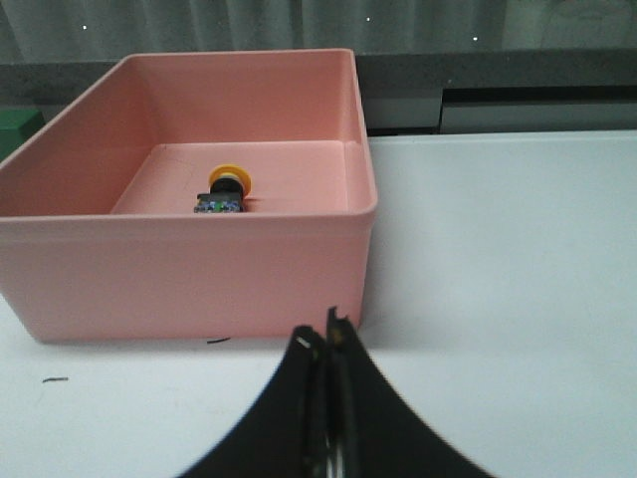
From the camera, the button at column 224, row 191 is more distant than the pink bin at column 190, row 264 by 5.5 inches.
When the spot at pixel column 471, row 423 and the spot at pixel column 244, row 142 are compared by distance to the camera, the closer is the spot at pixel column 471, row 423.
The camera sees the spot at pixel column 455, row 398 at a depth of 11.2 inches.
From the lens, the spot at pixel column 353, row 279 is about 11.5 inches away.
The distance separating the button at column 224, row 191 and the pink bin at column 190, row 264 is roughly 5.9 inches.
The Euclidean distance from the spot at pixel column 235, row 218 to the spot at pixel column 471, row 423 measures 6.7 inches.
